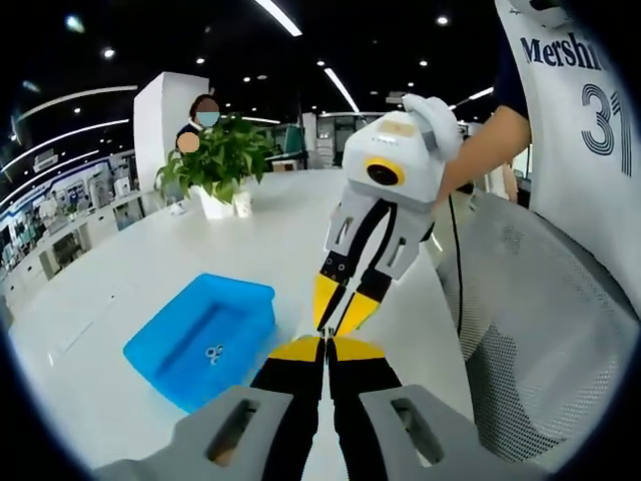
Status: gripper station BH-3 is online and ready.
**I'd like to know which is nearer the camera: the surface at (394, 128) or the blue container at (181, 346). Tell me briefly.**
That's the surface at (394, 128).

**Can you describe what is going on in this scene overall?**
A gripper with yellow tips reaches over a long white table in a large room with a dark ceiling and strip lights. A person in a white jersey holds a second, similar gripper so that its tips are close to those of the first. An open tray and a potted plant are also on the table.

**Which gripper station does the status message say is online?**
The station that is online is BH-3.

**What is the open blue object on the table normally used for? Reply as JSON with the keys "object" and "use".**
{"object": "blue tray", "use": "holding small items"}

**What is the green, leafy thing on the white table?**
It is a potted plant.

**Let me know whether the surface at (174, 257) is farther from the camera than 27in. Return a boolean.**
False

